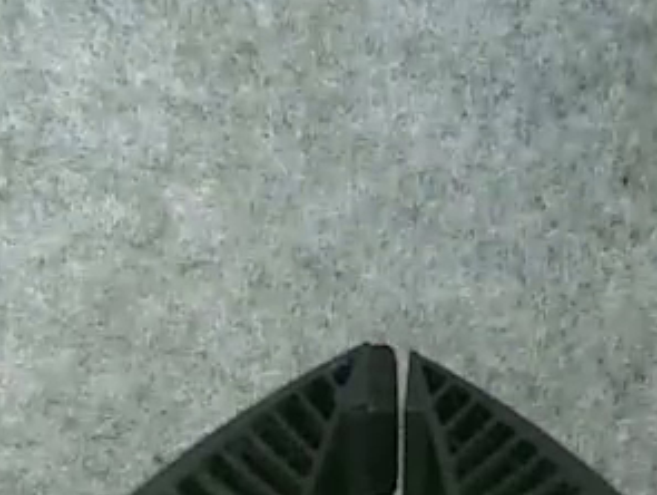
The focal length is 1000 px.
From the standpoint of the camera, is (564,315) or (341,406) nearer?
(341,406)

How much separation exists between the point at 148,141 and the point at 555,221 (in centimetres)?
8.8

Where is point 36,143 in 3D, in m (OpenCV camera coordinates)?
(-0.059, -0.021, 0.216)

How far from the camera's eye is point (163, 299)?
0.221 metres

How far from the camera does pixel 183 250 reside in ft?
0.717

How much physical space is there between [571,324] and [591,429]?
0.082 feet

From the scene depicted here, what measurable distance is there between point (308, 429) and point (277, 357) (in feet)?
0.335

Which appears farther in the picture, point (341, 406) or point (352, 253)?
point (352, 253)

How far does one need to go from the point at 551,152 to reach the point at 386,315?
0.165 feet

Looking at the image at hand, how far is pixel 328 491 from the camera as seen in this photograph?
4.46 inches

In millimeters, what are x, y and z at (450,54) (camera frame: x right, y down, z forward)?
(26, -41, 210)

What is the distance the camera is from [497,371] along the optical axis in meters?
0.221

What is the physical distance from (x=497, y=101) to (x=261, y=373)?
7.8 centimetres

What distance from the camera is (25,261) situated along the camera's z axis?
22.0 cm

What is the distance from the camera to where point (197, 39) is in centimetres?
21.1

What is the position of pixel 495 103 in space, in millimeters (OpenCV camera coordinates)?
(35, -31, 211)

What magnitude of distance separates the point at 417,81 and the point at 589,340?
6.9cm

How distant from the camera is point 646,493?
0.225m

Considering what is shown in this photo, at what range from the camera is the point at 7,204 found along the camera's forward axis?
0.218 m

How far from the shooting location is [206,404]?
223mm

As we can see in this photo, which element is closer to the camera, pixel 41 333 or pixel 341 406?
pixel 341 406
